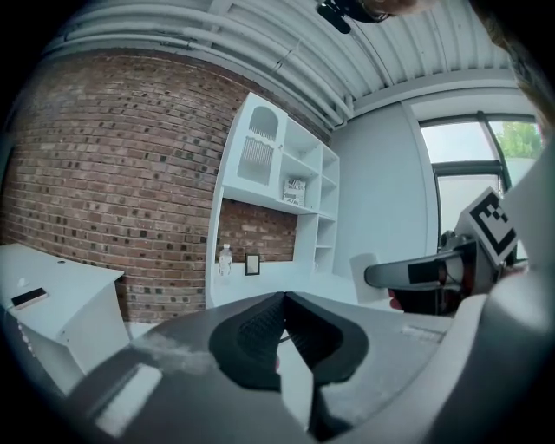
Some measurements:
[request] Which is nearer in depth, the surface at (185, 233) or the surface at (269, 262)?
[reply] Closer: the surface at (185, 233)
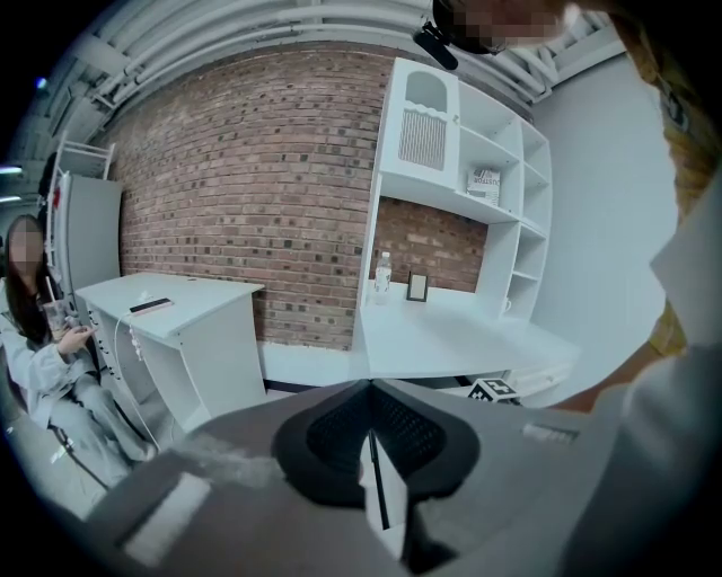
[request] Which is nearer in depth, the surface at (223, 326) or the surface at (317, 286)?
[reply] Closer: the surface at (223, 326)
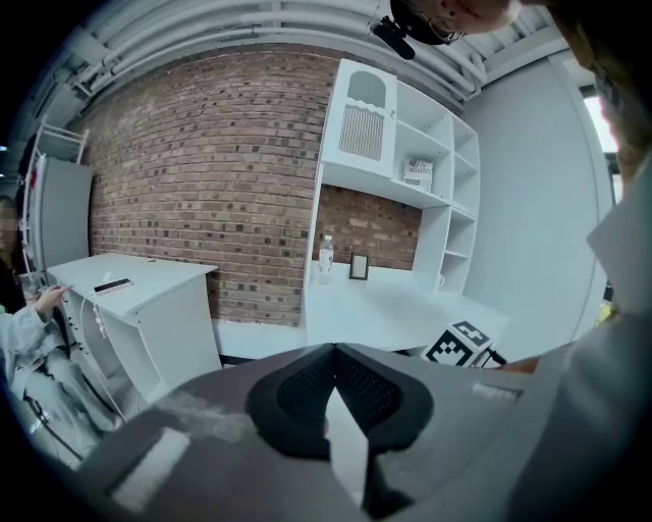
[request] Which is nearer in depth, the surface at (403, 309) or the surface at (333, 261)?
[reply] Closer: the surface at (403, 309)
